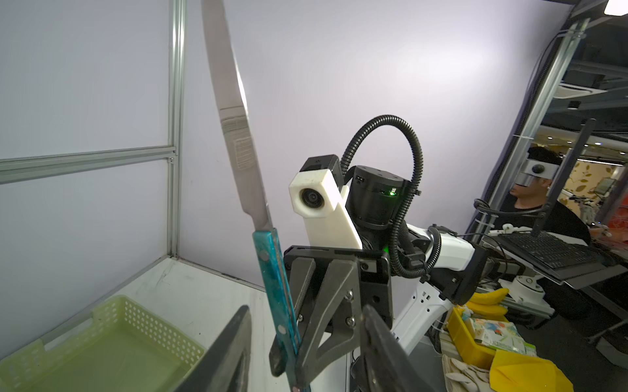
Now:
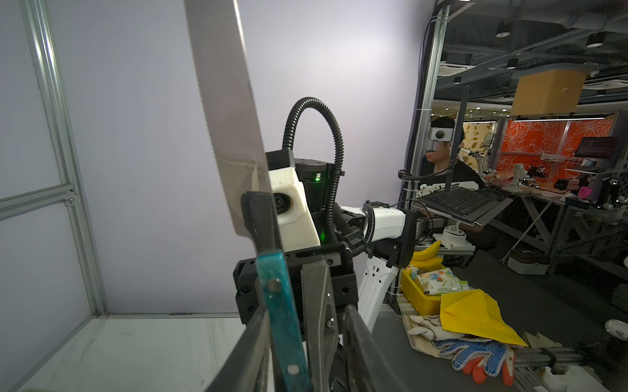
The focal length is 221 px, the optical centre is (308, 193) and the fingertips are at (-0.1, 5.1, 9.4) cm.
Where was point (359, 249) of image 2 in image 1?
[418, 273]
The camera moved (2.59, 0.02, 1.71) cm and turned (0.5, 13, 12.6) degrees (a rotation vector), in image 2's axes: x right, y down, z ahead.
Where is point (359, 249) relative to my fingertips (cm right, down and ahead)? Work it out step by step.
Match in image 1: (418, 273)
Lens distortion: small
With the camera's turn undone = (418, 273) rotated by (-0.5, -13, -12.6) degrees = (375, 250)
Parallax in x = 375 - 359 = 16 px
Pixels from centre = 375 - 308 = 67 px
Depth = (focal length * move right - pixels from centre * move ahead) / parallax = (221 * 2.59 - 67 * 1.71) / 16 = (572.39 - 114.57) / 16 = 457.82 / 16 = 28.6 cm
Right of the camera ≈ 6.7 cm
Down from the camera ≈ 6.9 cm
From the fingertips = (right, down, depth) - fingertips = (6.7, 6.9, 28.6) - (-0.1, 5.1, 9.4) = (6.8, 1.8, 19.2) cm
Would closing now pinch that exact spot? no
